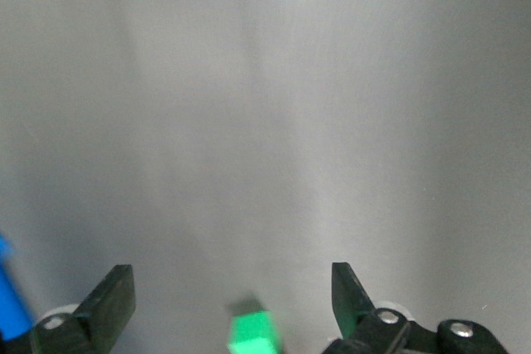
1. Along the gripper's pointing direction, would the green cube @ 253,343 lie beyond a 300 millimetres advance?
No.
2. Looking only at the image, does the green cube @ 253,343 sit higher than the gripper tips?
No.
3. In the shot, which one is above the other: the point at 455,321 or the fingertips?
The fingertips.
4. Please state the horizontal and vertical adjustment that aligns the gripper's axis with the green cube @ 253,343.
Right by 9 millimetres and down by 121 millimetres.
